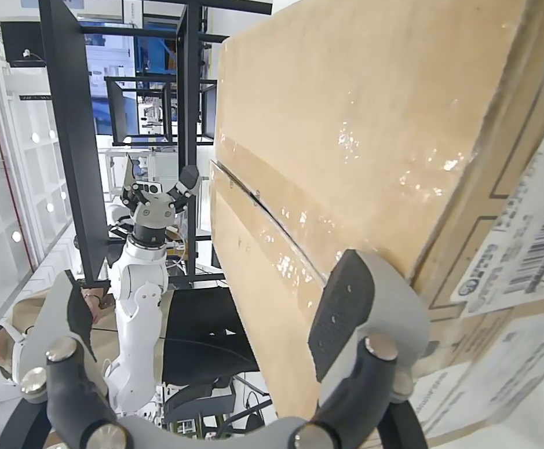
the spot at (493, 384) further from lens than the spot at (376, 162)
Return JSON.
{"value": true}
distance camera the spot at (259, 65)
Measure in mm. No need to be exact. Return JSON.
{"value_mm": 200}
Am I right that the spot at (506, 440) is closer to the camera than the spot at (460, 173), or not? Return JSON.
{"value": false}
